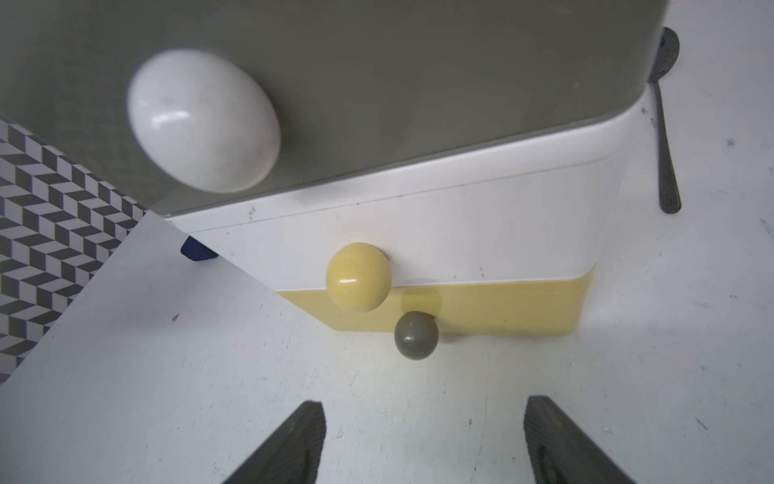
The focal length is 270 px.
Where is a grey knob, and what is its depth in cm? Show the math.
Position in the image: (416, 335)
Endpoints: (394, 335), (438, 335)
Span in the image = 438 - 394 = 44 px
Actual span ≈ 2.7 cm
Depth = focal length * actual span / span in the image = 270 * 2.7 / 44 = 16.6 cm
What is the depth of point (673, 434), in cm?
13.7
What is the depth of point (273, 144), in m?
0.07
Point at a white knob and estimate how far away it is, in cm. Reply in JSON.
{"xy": [203, 122], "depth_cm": 5.7}
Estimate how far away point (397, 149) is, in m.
0.08
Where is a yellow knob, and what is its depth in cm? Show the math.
Position in the image: (357, 277)
Endpoints: (326, 272), (391, 282)
Span in the image = sqrt((391 - 326)^2 + (282 - 272)^2) = 66 px
Actual span ≈ 2.9 cm
Depth = focal length * actual span / span in the image = 270 * 2.9 / 66 = 11.9 cm
